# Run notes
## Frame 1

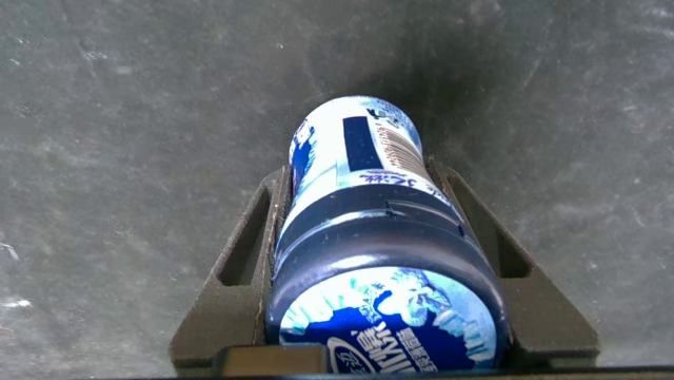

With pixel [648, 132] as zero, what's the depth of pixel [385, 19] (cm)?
-2.7 centimeters
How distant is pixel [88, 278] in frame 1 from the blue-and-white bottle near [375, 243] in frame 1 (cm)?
15.6 centimeters
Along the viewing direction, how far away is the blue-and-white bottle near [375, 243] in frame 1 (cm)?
5.5 centimeters
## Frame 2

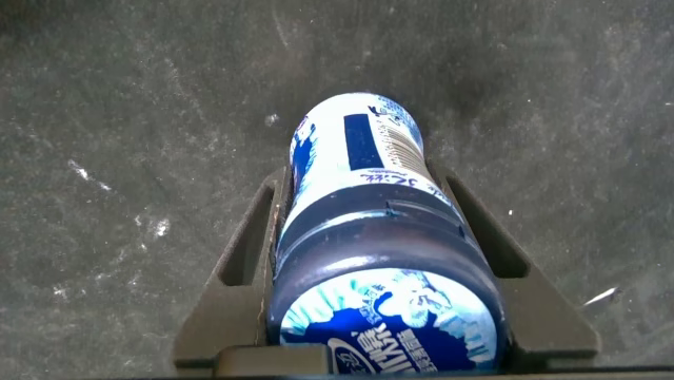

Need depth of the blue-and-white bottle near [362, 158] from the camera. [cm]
7.7 centimeters
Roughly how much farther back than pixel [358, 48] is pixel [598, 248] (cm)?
4.9 centimeters
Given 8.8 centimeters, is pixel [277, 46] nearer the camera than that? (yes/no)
no
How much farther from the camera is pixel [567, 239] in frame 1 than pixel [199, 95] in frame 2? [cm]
3.3 centimeters
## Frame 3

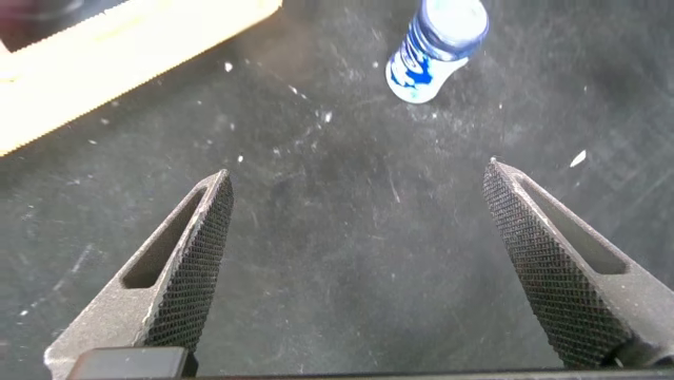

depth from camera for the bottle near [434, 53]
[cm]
23.1 centimeters
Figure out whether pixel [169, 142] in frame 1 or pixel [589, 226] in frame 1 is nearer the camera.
pixel [169, 142] in frame 1
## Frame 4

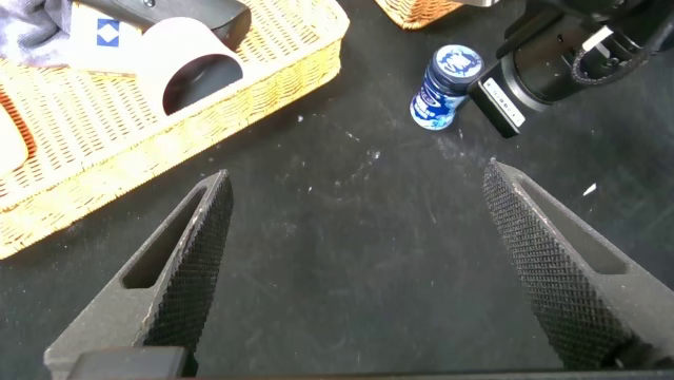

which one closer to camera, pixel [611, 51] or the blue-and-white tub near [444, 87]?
pixel [611, 51]
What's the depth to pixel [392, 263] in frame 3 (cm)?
26.3 centimeters
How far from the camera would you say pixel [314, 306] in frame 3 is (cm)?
24.8 centimeters
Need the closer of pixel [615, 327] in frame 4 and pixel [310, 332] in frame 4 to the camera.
pixel [615, 327] in frame 4
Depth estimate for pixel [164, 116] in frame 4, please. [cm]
30.0 centimeters
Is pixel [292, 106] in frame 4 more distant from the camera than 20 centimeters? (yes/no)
yes
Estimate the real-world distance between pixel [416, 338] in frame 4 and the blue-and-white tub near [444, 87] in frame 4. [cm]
22.9 centimeters
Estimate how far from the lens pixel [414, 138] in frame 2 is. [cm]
10.2 centimeters
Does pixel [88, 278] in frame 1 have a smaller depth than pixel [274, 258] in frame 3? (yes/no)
yes
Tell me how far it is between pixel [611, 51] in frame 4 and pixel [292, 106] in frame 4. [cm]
27.2 centimeters
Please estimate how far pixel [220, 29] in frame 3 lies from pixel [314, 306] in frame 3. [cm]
22.7 centimeters
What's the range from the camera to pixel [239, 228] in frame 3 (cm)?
25.2 centimeters
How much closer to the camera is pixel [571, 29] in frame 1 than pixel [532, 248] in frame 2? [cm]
6.3 centimeters
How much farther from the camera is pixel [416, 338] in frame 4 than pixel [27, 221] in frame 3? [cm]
6.7 centimeters
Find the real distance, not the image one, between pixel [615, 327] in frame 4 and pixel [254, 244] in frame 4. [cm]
28.4 centimeters
